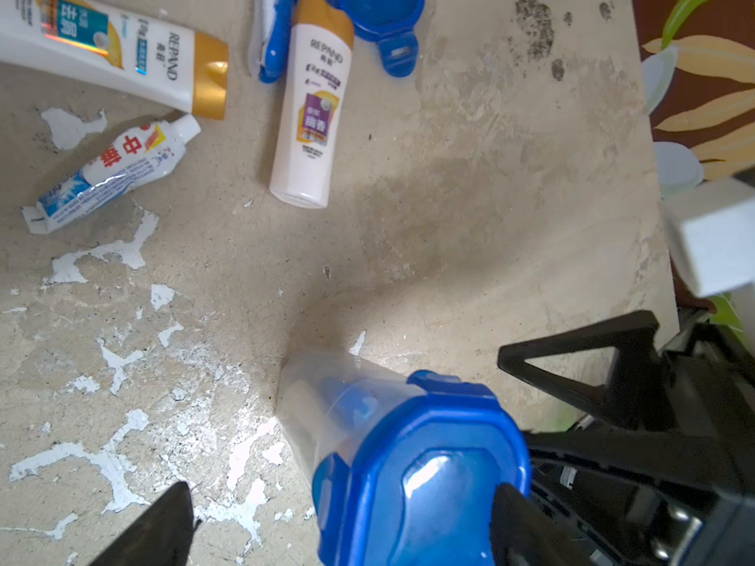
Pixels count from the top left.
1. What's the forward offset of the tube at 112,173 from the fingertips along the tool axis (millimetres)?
approximately 137 mm
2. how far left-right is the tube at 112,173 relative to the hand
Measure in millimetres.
left by 124 mm
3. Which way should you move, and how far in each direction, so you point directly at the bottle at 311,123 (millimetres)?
left by 19 mm, then up by 86 mm
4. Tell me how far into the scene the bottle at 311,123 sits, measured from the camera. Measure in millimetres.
approximately 219 mm
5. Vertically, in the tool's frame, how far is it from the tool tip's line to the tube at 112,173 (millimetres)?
up by 63 mm
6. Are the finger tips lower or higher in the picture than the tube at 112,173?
lower
